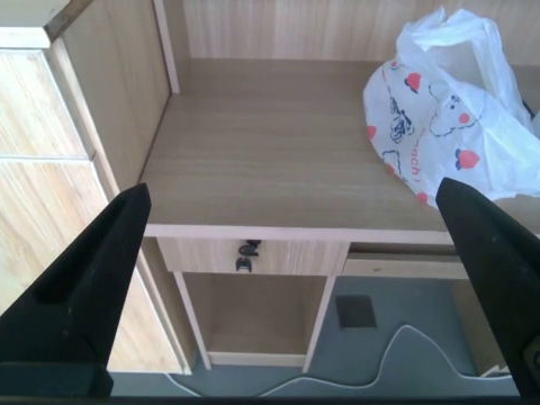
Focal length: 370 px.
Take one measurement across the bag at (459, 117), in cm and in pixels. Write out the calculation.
Real span: about 24.0 cm
Endpoints: (379, 156), (518, 90)
Span in pixels = sqrt((518 - 379)^2 + (156 - 90)^2) = 154 px
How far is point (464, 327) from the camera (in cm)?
105.2
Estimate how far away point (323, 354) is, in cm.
102.0
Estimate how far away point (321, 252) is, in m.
0.55
